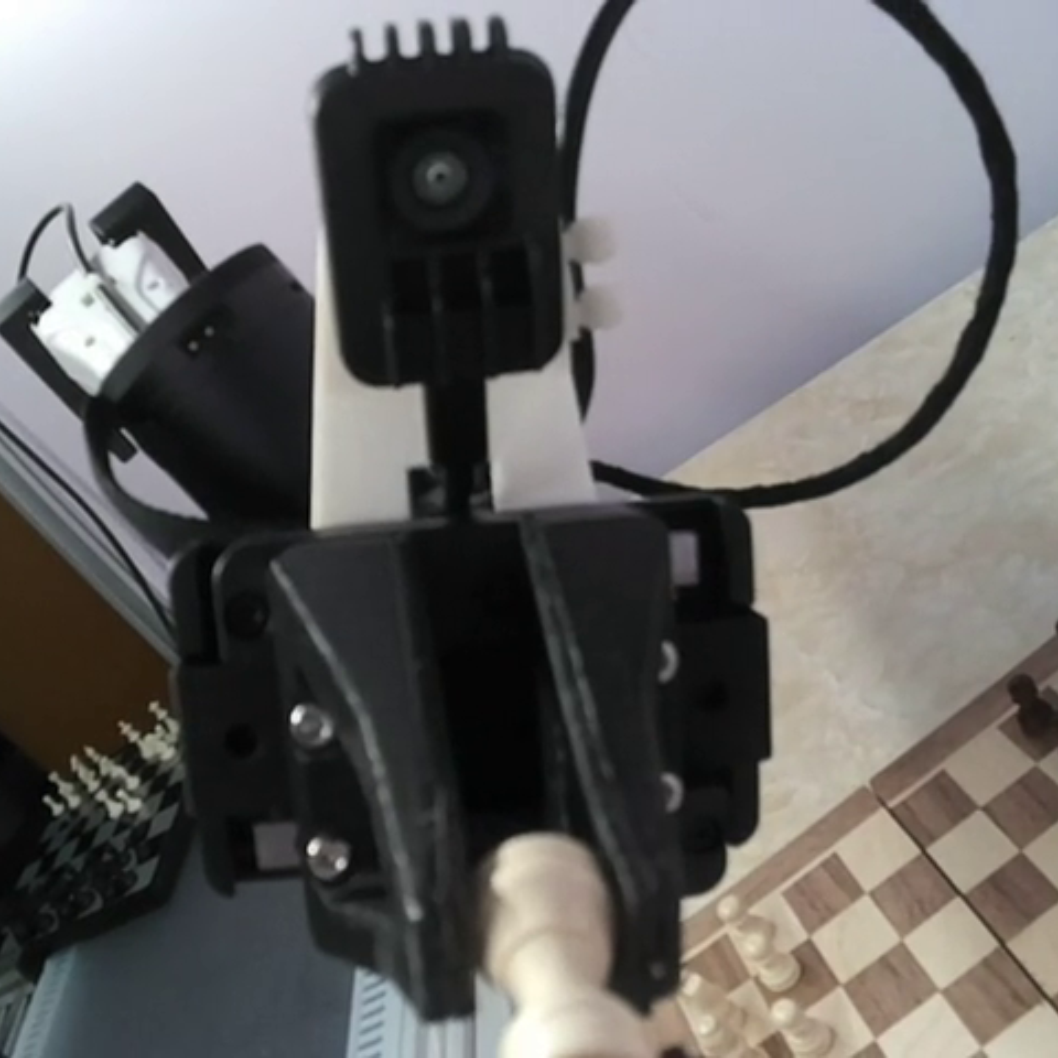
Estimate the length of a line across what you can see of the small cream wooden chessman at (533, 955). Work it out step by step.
Actual size ~ 1.3 cm
Edges: (483, 965), (611, 942)
Size in pixels = sqrt((611 - 483)**2 + (965 - 942)**2) = 130 px
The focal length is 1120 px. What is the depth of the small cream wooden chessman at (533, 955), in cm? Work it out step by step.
Distance = focal length * actual size / size in pixels = 1120 * 1.3 / 130 = 11.2 cm
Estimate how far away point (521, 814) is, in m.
0.181
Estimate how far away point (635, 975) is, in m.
0.108
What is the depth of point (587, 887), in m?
0.109
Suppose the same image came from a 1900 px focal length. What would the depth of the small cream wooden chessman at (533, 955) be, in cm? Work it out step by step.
Distance = focal length * actual size / size in pixels = 1900 * 1.3 / 130 = 19.0 cm
